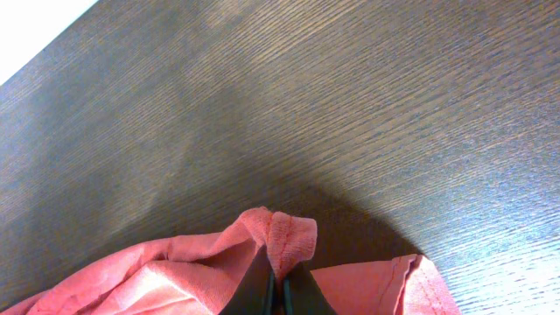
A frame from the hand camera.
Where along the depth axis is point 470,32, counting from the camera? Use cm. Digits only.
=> 18.0
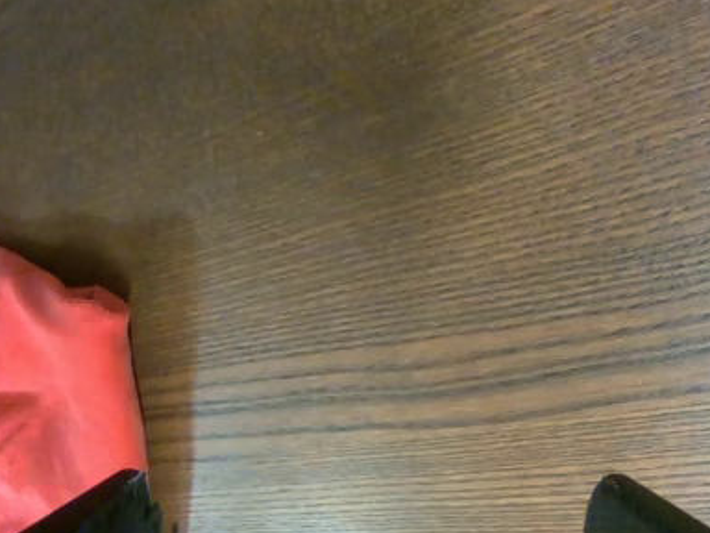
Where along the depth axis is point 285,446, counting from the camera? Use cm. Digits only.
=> 21.0
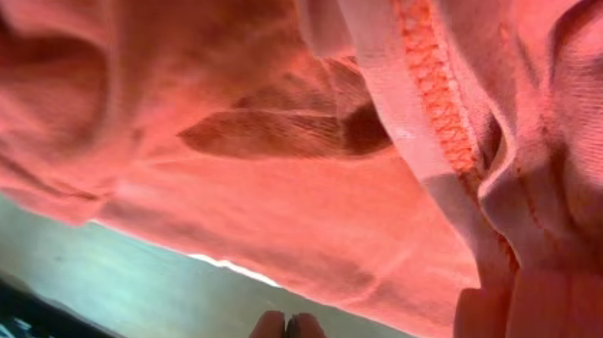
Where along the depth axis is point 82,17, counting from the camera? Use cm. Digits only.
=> 8.7
